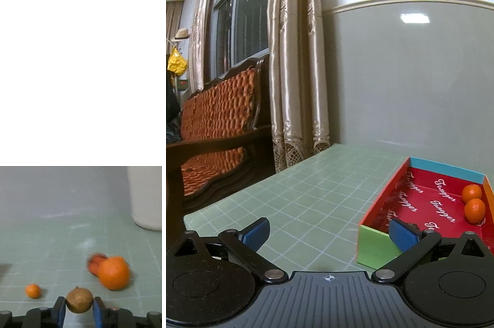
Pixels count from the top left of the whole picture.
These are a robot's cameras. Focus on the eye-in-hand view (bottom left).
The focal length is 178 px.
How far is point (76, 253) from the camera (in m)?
0.308
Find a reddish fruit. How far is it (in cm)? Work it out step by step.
Pixel: (95, 263)
Opposite edges: (90, 272), (101, 253)
Apparent span = sqrt((101 - 90)**2 + (272 - 253)**2) = 22 px
Real span ~ 2.9 cm
Depth = focal length * real span / apparent span = 178 * 2.9 / 22 = 23.5 cm
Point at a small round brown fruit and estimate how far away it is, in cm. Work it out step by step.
Pixel: (79, 299)
Opposite edges: (68, 308), (91, 292)
Apparent span = sqrt((91 - 68)**2 + (308 - 292)**2) = 28 px
Real span ~ 2.0 cm
Depth = focal length * real span / apparent span = 178 * 2.0 / 28 = 12.7 cm
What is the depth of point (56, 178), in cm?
42.4
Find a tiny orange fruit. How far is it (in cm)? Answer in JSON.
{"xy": [33, 291], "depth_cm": 21.9}
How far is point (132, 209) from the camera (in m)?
0.355
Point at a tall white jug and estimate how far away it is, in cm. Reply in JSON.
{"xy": [159, 175], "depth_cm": 26.4}
